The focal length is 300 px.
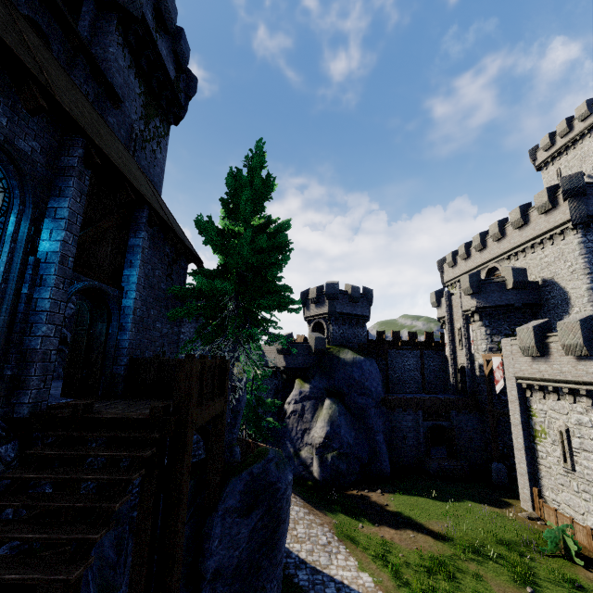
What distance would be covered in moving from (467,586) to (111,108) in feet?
84.0

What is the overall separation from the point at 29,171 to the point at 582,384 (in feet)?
76.8

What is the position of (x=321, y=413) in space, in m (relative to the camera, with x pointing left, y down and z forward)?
(-2.12, 10.10, 25.55)

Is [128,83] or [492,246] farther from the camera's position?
[492,246]

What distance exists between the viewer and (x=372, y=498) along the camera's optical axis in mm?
19984

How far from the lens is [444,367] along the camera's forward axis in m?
34.8

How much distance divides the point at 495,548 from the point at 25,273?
73.0 feet

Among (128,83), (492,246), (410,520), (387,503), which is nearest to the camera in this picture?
(128,83)

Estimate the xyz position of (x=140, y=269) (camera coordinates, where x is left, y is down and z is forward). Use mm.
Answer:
(4825, -845, 9164)

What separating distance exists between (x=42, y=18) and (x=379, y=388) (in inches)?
1181

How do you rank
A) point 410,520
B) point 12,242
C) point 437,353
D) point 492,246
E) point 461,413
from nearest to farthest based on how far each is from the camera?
point 12,242 < point 410,520 < point 461,413 < point 492,246 < point 437,353

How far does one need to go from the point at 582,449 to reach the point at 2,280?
2455 cm

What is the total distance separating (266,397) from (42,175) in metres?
31.2

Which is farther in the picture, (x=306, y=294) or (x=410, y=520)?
(x=306, y=294)

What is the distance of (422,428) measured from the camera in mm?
26703

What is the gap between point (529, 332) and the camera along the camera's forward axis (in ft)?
60.0

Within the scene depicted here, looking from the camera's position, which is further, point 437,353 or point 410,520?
point 437,353

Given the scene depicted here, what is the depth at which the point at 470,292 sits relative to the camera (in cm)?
2812

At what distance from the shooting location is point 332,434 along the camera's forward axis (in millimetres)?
23891

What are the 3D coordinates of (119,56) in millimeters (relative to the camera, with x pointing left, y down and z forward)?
(8065, -10986, 13547)

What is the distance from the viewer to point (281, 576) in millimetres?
10398

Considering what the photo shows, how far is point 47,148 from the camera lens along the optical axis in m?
6.15

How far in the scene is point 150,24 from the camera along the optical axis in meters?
15.0
